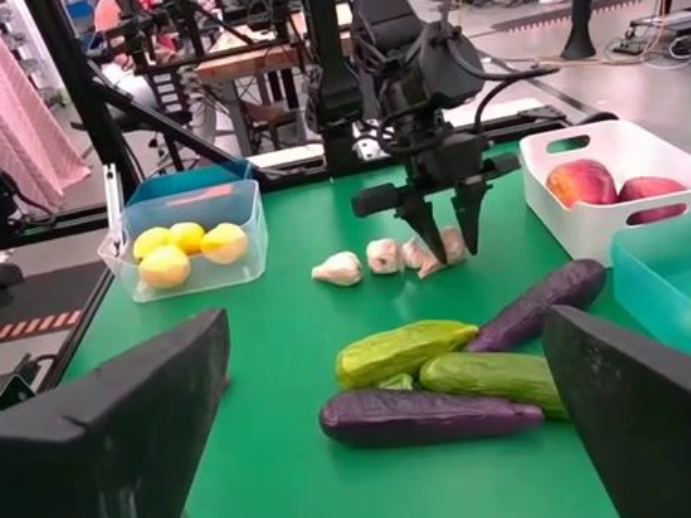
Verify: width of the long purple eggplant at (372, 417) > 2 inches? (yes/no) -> No
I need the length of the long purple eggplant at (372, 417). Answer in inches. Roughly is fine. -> ~6 inches
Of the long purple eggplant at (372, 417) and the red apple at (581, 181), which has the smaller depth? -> The long purple eggplant
